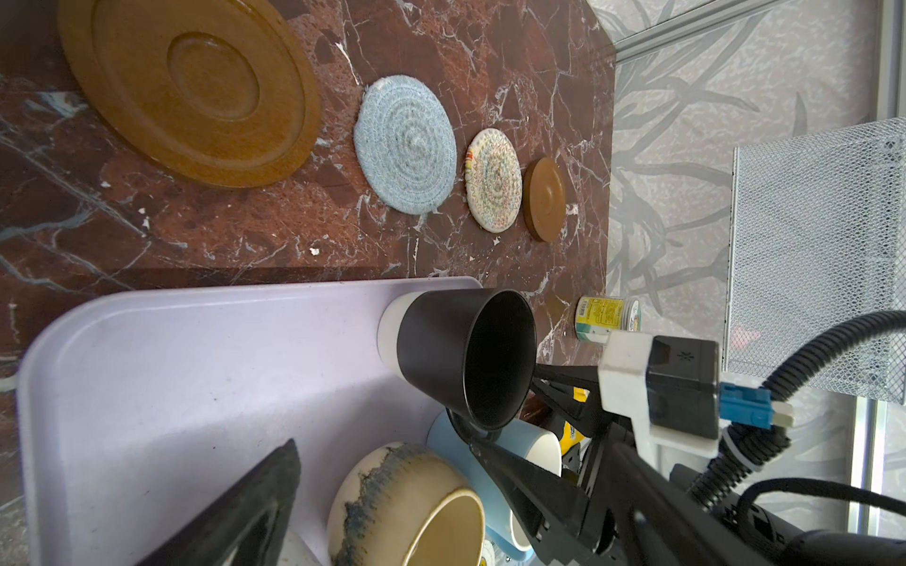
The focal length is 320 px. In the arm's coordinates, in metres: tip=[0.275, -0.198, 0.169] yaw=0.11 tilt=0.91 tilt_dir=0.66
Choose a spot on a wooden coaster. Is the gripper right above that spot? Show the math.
Wooden coaster: pixel (189, 88)
Spot straight below the gripper: (263, 362)
Error right in the image ≈ -0.033 m
Error up in the image ≈ 0.141 m
Image right, in the arm's axes = (cos(yaw), sin(yaw)) = (cos(0.11), sin(0.11)) = (0.994, 0.110)
Image up, in the arm's axes = (-sin(yaw), cos(yaw)) = (-0.110, 0.994)
Move = error right · image right + error up · image up = -0.033 · (0.994, 0.110) + 0.141 · (-0.110, 0.994) = (-0.048, 0.137) m
Goal = tip + move = (0.275, -0.198) + (-0.048, 0.137) = (0.227, -0.061) m
Distance to move = √((-0.048)² + 0.137²) = 0.145 m
Lined up (within 0.02 m)? 0.145 ≥ 0.02, so no
